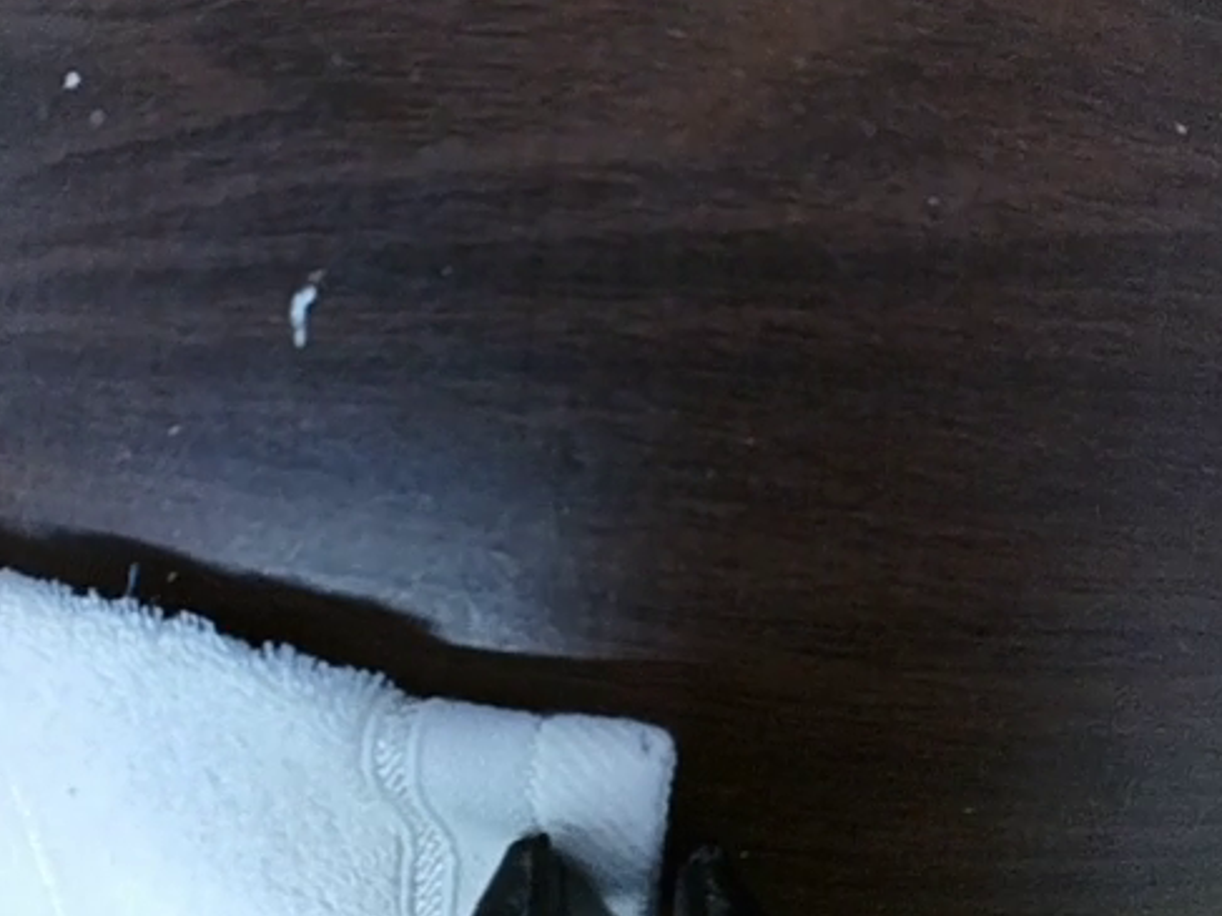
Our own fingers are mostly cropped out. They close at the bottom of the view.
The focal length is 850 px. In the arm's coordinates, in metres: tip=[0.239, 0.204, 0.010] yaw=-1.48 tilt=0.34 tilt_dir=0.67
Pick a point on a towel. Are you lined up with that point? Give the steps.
Towel: at (109, 814)
Going straight down, the gripper lands at: (618, 874)
Offset right in the picture ≈ -0.076 m
Offset up in the picture ≈ -0.003 m
Picture right, in the arm's axes = (cos(yaw), sin(yaw)) = (cos(-1.48), sin(-1.48)) = (0.091, -0.996)
Picture up, in the arm's axes = (-sin(yaw), cos(yaw)) = (0.996, 0.091)
Move = offset right × picture right + offset up × picture up = -0.076 × (0.091, -0.996) + (-0.003) × (0.996, 0.091) = (-0.010, 0.075) m
New position = tip + move = (0.239, 0.204) + (-0.010, 0.075) = (0.229, 0.279) m
Distance to move = √((-0.010)² + 0.075²) = 0.076 m
Lined up (within 0.02 m)? 0.076 ≥ 0.02, so no
